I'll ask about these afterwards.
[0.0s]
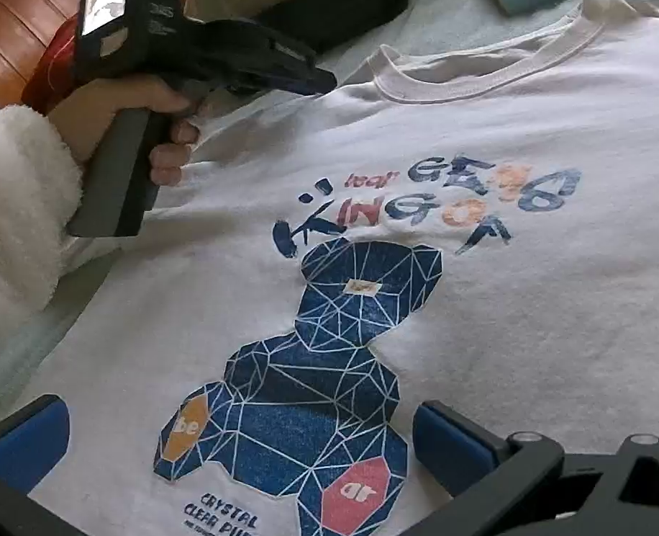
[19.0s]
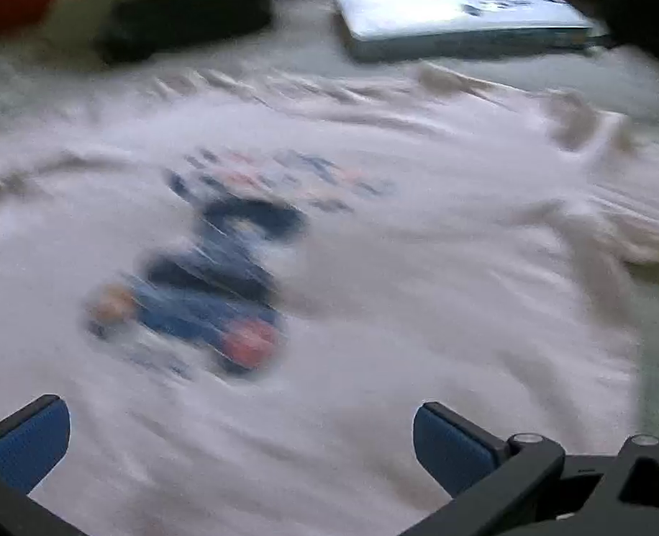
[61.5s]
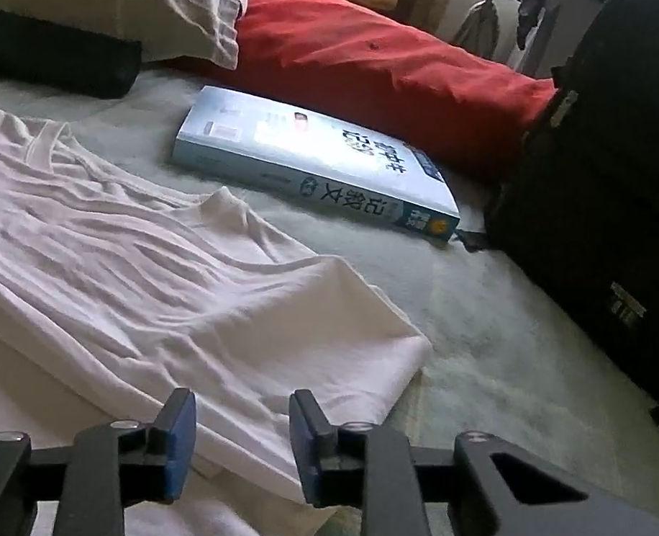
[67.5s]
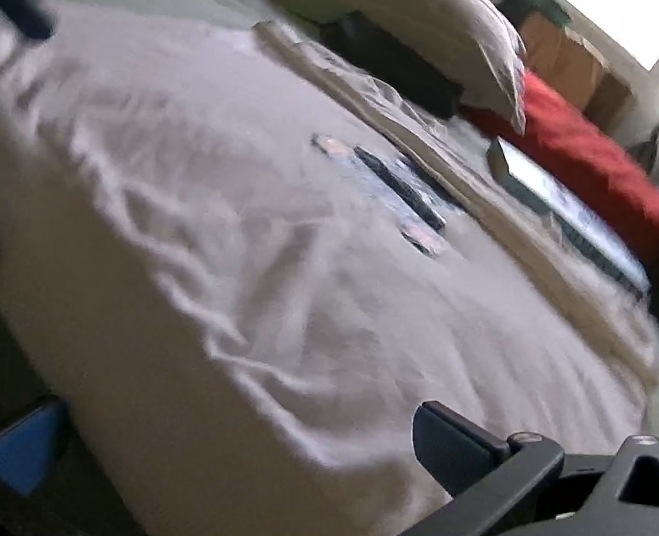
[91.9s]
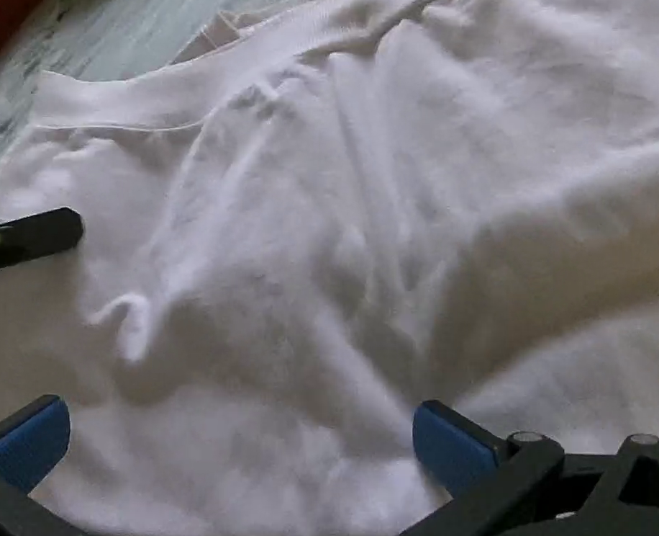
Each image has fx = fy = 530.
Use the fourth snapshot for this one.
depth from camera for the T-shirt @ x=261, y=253 19.8 centimeters
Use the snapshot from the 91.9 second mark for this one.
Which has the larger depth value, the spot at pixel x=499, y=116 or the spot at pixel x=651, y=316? The spot at pixel x=499, y=116
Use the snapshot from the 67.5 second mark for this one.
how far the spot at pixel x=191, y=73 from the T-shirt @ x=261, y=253 15.1 centimeters
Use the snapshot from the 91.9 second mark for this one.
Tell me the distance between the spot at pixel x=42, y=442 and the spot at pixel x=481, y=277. 12.0 centimeters
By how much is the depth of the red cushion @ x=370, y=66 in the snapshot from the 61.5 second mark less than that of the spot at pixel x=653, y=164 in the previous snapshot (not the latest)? 115.1 centimeters
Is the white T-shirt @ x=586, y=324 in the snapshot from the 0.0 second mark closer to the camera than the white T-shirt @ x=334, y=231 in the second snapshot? Yes
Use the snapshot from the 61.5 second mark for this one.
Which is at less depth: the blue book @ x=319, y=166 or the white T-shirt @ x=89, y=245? The white T-shirt
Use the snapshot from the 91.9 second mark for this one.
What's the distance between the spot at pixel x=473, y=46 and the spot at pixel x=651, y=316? 11.2 centimeters
